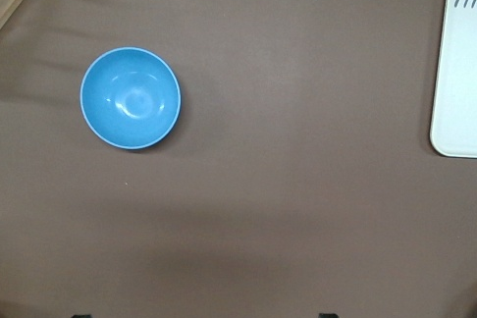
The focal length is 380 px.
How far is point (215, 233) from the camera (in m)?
0.58
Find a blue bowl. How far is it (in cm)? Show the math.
Pixel: (131, 99)
Edge pixels: (130, 47), (130, 148)
Size in pixels = 148 - 47 = 101 px
Physical size ~ 13.6 cm
Distance from the camera = focal length * physical size / size in pixels = 380 * 13.6 / 101 = 51.2 cm
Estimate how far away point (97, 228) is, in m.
0.58
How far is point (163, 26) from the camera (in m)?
0.54
